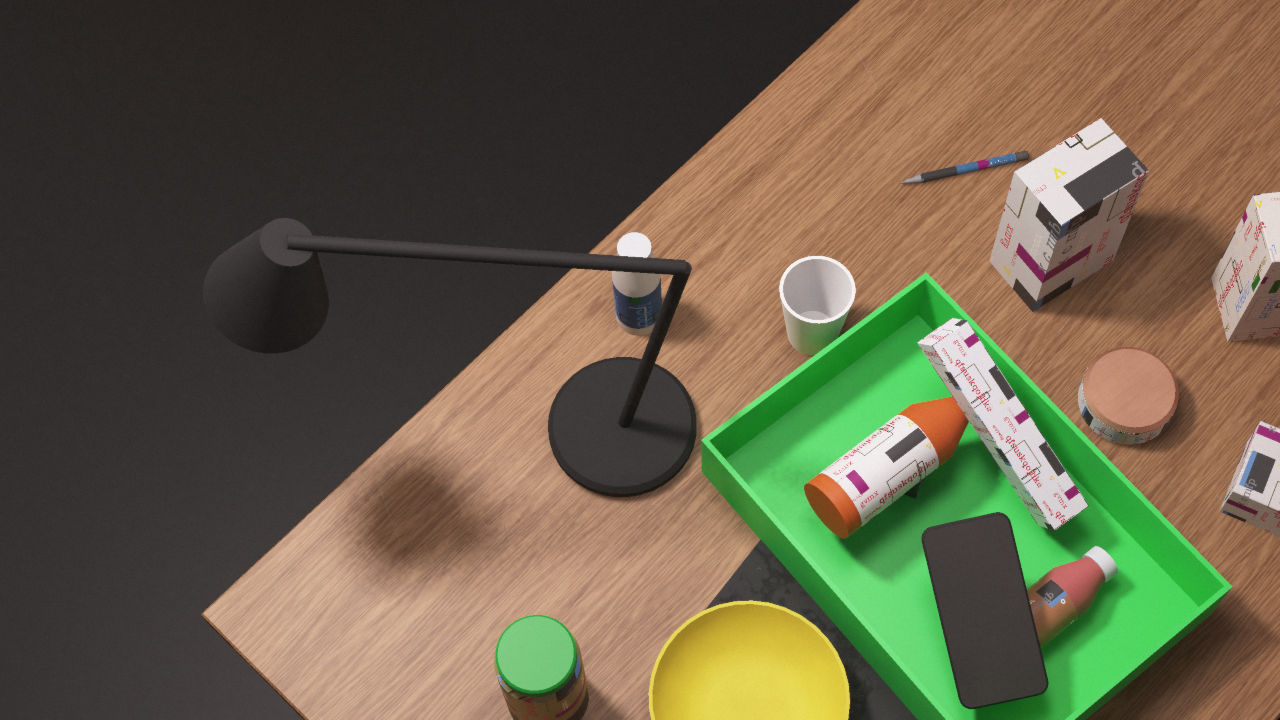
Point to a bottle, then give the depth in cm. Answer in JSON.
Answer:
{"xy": [886, 465], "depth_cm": 163.5}

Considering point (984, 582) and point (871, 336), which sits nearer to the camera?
point (984, 582)

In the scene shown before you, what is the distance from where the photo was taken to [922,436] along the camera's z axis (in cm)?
164.6

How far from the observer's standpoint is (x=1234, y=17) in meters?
1.93

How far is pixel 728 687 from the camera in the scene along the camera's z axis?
5.416ft

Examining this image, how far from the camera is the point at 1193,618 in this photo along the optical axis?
62.71 inches

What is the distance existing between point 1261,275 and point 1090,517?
0.843 feet

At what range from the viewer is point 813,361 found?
170.3cm

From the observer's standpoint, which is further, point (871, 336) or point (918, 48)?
point (918, 48)

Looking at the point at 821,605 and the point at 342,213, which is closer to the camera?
the point at 821,605

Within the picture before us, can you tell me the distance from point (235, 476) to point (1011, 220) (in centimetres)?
127.9

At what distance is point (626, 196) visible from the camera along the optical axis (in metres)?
2.78

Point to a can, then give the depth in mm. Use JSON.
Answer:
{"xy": [1128, 395], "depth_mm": 1723}

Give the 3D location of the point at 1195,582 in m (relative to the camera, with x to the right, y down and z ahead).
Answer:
(0.474, 0.190, 1.647)

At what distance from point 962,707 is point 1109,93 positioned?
64.2 cm

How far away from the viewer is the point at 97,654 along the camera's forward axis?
98.99 inches

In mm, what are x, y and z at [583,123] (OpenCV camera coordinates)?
(-83, -347, 2834)

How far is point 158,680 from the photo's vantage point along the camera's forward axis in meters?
2.50

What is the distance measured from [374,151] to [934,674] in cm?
145.4
